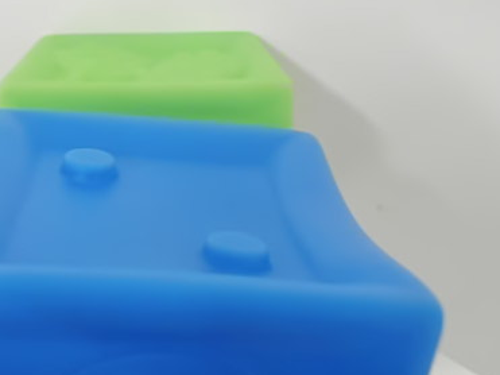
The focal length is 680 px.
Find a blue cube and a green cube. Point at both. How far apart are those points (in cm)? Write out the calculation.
Blue cube: pixel (152, 309), depth ≈ 6.7 cm
Green cube: pixel (192, 76), depth ≈ 12.6 cm
Offset across the image ≈ 2.7 cm
Depth offset = 12.6 − 6.7 = 5.9 cm
Distance = √(offset across the image² + depth offset²) = √(2.7² + 5.9²) = 6.5 cm
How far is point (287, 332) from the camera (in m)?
0.069
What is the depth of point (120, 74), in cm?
12.7
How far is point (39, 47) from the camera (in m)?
0.155
